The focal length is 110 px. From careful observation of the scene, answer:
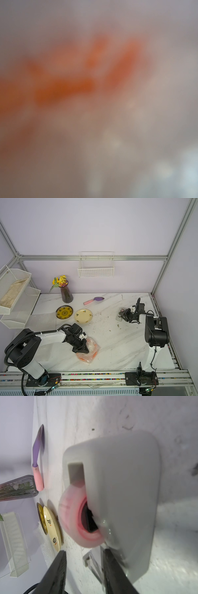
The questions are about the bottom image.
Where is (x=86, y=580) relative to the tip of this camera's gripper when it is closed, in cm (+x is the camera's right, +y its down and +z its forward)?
(-1.8, 13.2, 15.7)

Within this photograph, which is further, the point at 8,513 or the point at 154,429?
the point at 8,513

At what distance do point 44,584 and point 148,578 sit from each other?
0.098 metres

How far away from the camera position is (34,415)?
0.285m

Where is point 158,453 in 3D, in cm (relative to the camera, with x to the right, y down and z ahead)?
(3.9, -2.6, 8.1)

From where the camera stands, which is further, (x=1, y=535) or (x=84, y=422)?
(x=1, y=535)

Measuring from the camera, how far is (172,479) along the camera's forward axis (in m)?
0.080

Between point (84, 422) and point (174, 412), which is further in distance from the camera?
point (84, 422)

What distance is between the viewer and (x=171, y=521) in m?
0.086

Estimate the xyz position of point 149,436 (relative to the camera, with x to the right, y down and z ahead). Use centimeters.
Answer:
(3.3, -3.6, 7.9)

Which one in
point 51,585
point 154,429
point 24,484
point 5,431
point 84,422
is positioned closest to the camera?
point 51,585

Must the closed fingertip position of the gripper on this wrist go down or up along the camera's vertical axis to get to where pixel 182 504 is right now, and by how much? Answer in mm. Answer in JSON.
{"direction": "up", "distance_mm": 44}

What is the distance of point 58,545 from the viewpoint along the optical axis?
333 millimetres

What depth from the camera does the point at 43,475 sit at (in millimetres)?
351

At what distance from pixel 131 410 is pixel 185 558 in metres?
0.107

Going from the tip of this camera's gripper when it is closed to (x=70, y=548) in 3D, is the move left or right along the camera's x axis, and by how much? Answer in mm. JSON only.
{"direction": "left", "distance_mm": 67}

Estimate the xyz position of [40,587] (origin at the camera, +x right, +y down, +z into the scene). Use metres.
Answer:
(-0.032, 0.047, 0.057)

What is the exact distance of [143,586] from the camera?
0.396 ft

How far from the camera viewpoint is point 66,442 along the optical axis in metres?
0.178

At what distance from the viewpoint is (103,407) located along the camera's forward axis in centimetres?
10.7

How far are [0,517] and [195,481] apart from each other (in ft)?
2.158

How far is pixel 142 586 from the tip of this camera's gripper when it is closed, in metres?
0.073

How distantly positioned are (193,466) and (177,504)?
0.076ft

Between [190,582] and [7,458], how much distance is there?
61.9cm

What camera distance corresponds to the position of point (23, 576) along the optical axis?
636mm

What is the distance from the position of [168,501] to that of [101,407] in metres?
0.098

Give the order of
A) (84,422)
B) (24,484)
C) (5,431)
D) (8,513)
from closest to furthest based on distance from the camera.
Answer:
(84,422) → (5,431) → (24,484) → (8,513)
